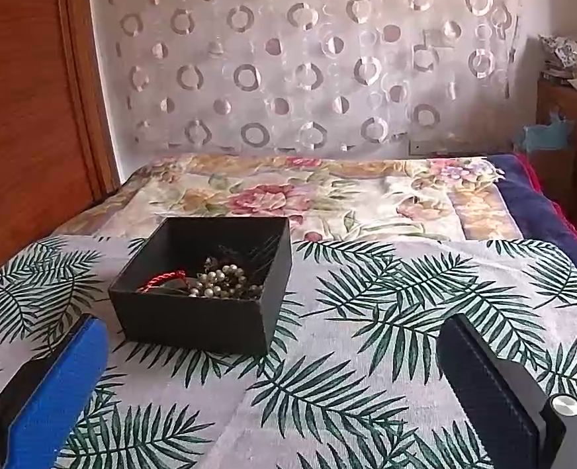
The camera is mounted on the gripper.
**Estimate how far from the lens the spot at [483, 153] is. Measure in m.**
2.00

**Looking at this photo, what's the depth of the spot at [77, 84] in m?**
1.22

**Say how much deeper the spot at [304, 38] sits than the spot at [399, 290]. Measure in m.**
1.55

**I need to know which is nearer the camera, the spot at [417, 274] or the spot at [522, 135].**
spot at [417, 274]

